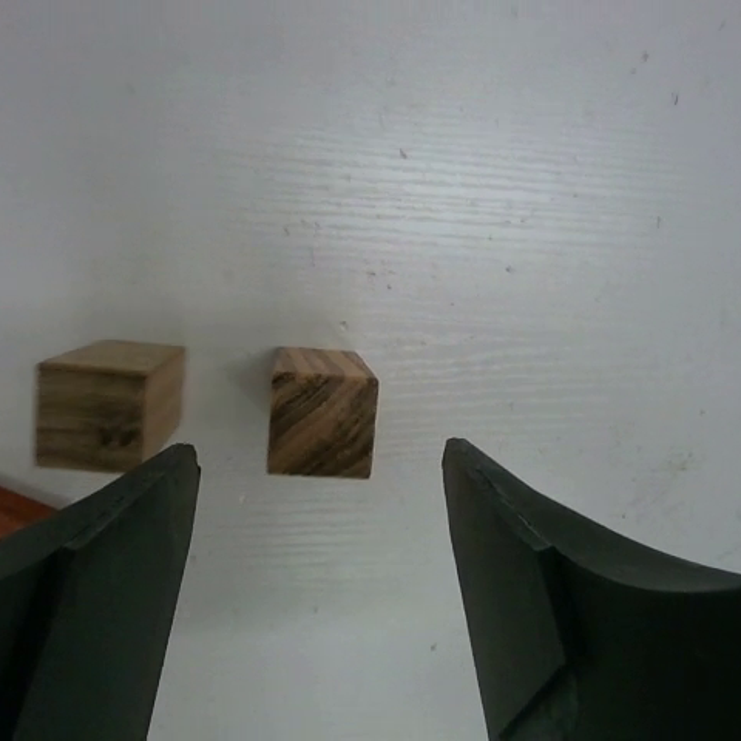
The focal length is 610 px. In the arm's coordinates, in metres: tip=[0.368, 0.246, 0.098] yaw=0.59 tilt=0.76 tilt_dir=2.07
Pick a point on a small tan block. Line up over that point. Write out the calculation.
Small tan block: pixel (326, 392)
Where the gripper would land: (316, 435)
Offset right in the picture ≈ 0.003 m
Offset up in the picture ≈ 0.012 m
Picture right, in the arm's axes = (cos(yaw), sin(yaw)) = (cos(0.59), sin(0.59)) = (0.831, 0.556)
Picture up, in the arm's axes = (-sin(yaw), cos(yaw)) = (-0.556, 0.831)
Move = offset right × picture right + offset up × picture up = 0.003 × (0.831, 0.556) + 0.012 × (-0.556, 0.831) = (-0.004, 0.012) m
Target = tip + move = (0.368, 0.246) + (-0.004, 0.012) = (0.364, 0.258) m
Length of the move = √((-0.004)² + 0.012²) = 0.013 m
Already lined up (within 0.02 m)? 0.013 < 0.02, so yes
